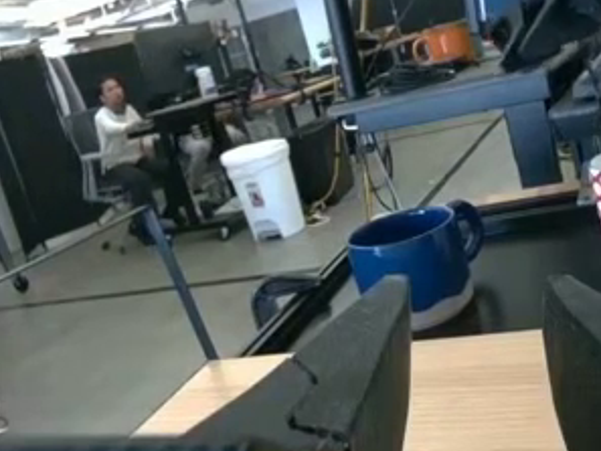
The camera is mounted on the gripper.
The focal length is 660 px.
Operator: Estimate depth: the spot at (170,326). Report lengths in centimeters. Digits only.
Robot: 321.1
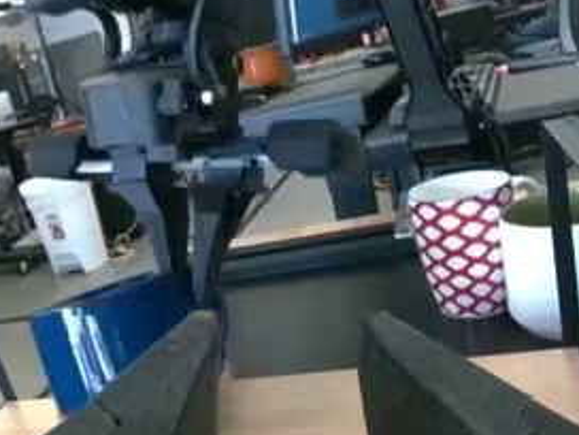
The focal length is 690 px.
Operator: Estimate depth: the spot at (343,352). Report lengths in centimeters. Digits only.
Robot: 57.1
